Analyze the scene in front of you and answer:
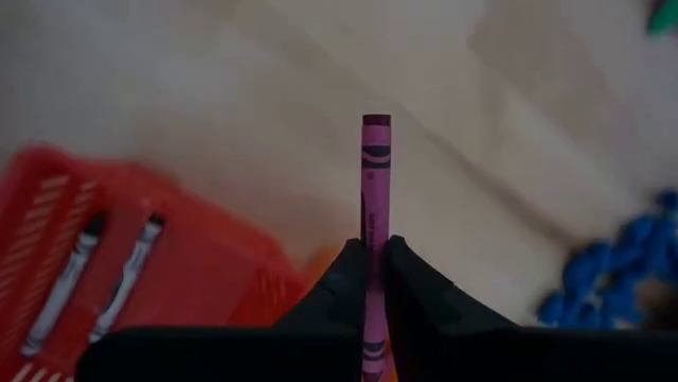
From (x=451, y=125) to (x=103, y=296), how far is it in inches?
8.11

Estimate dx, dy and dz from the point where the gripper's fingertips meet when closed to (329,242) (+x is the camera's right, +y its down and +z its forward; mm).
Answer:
(-18, 9, 84)

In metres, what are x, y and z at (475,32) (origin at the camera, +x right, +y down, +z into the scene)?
(0.066, -0.080, 0.172)

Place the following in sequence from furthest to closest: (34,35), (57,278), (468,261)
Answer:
1. (468,261)
2. (57,278)
3. (34,35)

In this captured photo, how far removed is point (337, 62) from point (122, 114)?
4.09 inches

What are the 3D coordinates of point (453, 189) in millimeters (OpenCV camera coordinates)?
(63, -2, 195)

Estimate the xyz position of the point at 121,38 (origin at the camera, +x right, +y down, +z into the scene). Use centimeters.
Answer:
(-9.8, -6.8, 15.1)

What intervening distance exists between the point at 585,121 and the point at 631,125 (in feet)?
0.10

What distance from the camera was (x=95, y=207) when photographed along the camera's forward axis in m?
0.17

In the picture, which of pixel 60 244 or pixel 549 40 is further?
pixel 549 40

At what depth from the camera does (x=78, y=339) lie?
0.18 metres

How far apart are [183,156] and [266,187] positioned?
0.04 meters

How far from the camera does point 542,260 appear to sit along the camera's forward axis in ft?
0.71

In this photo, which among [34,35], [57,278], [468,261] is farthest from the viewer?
[468,261]

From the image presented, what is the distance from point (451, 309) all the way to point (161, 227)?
156 mm

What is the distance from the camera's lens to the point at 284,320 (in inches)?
2.39

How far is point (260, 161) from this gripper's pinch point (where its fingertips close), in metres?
0.09

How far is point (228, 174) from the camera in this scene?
17.5cm

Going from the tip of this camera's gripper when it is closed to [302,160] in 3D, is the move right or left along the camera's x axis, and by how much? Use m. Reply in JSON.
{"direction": "left", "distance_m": 0.031}

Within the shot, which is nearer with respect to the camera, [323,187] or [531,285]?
[323,187]

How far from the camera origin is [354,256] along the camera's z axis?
0.09 meters

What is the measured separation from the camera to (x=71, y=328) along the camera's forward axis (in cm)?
18.2

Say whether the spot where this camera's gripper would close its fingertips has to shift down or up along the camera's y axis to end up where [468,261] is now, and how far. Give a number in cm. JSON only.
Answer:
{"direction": "down", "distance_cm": 2.4}

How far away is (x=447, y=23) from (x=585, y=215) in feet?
0.48

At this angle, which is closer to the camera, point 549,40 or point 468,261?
point 549,40

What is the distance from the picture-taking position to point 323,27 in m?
0.16

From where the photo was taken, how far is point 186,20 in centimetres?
15.2
